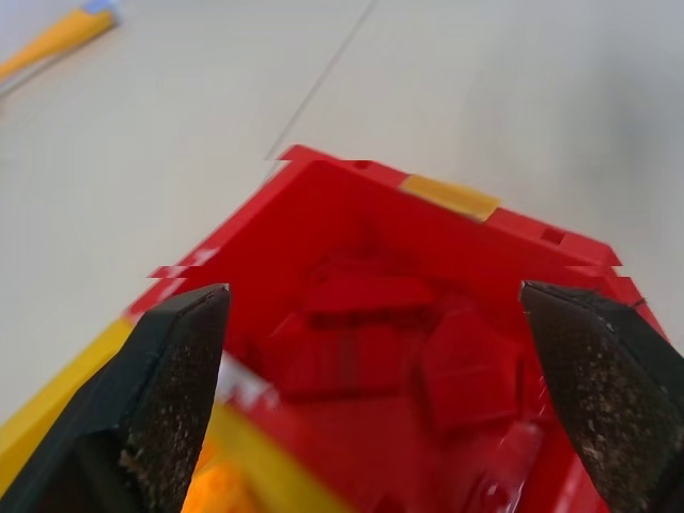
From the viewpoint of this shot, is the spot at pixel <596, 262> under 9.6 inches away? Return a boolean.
true
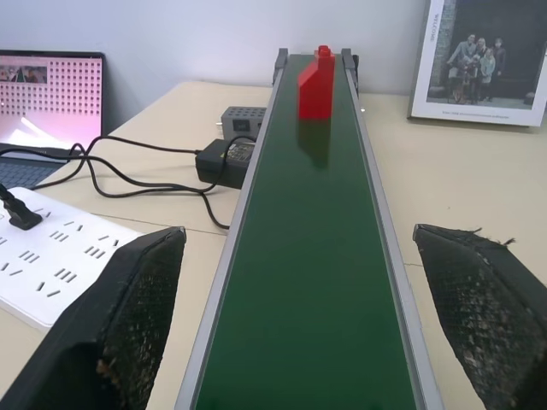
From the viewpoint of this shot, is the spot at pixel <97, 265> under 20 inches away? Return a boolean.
true
